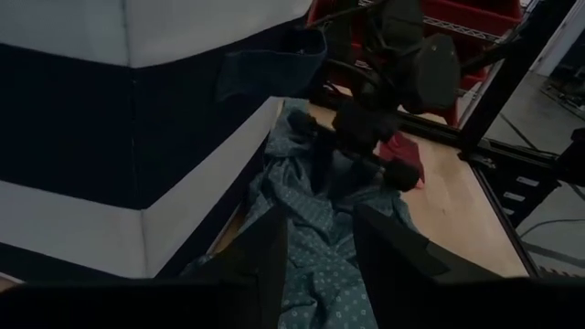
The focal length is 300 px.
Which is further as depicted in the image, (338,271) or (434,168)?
(434,168)

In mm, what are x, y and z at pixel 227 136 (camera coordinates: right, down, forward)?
(-46, -21, 203)

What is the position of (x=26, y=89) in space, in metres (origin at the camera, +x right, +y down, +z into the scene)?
(-0.092, -0.027, 0.101)

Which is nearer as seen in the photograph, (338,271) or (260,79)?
(260,79)

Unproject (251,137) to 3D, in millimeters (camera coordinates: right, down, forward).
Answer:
(-39, -28, 273)

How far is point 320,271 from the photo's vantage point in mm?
268

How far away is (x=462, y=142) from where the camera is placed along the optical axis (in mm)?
638

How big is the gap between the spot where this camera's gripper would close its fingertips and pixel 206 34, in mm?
87

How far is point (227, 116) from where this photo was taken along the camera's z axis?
0.186 m

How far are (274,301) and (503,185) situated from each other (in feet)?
2.446

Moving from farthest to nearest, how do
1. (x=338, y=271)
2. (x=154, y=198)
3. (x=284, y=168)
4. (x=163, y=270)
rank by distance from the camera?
(x=284, y=168), (x=338, y=271), (x=163, y=270), (x=154, y=198)

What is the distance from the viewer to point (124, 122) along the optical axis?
0.102 meters

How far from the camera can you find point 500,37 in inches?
65.86

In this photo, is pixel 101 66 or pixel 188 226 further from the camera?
pixel 188 226

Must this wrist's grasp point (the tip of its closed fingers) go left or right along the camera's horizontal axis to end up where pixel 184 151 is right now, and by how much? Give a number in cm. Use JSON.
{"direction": "left", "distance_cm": 6.5}

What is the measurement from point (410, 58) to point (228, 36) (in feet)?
0.814

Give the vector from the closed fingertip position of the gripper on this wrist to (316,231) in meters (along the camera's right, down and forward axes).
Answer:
(0.013, 0.048, 0.202)

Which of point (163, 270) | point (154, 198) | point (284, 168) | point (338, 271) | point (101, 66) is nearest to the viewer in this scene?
point (101, 66)

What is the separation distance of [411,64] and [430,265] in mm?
300

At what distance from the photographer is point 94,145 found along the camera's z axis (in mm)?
111

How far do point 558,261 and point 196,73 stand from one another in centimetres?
224.4

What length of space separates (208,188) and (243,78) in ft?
0.293

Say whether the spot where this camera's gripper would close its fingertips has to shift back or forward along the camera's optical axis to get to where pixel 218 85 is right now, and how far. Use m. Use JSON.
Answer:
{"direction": "forward", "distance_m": 0.038}

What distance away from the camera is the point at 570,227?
1.984 meters

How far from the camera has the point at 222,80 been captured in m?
0.148

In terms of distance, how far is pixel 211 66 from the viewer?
134 mm

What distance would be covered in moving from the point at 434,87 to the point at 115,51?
1.012 feet
